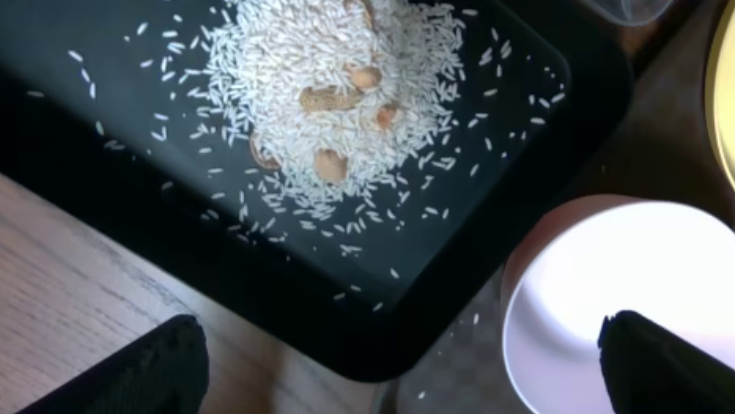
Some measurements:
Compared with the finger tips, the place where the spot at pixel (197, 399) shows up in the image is lower.
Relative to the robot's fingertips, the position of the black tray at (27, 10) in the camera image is higher.
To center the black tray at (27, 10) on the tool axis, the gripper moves 160 millimeters to the left and 34 millimeters up.
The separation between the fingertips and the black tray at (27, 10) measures 224 millimeters.
